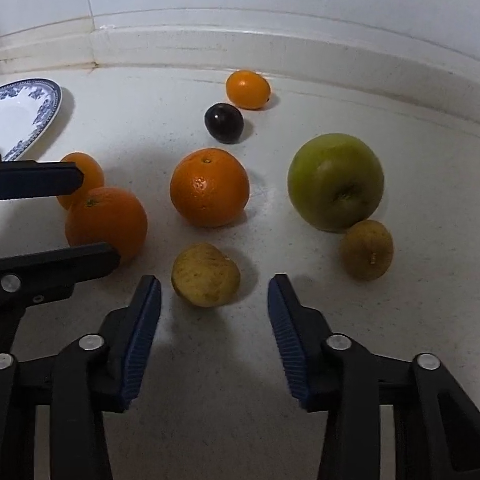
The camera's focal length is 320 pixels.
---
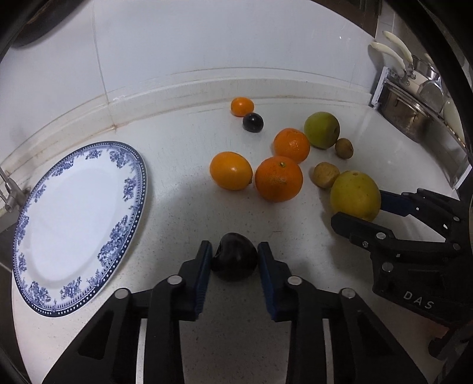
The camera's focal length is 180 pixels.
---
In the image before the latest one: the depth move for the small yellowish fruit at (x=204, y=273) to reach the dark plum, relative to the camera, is farther
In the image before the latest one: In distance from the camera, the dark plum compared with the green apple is farther.
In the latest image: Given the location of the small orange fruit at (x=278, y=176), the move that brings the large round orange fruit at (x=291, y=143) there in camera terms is 24mm to the left, 39mm down and 33mm back.
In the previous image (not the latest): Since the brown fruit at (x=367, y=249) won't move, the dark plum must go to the right in the image to meet it.
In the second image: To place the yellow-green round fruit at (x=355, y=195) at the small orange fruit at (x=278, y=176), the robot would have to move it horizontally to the left in the image.
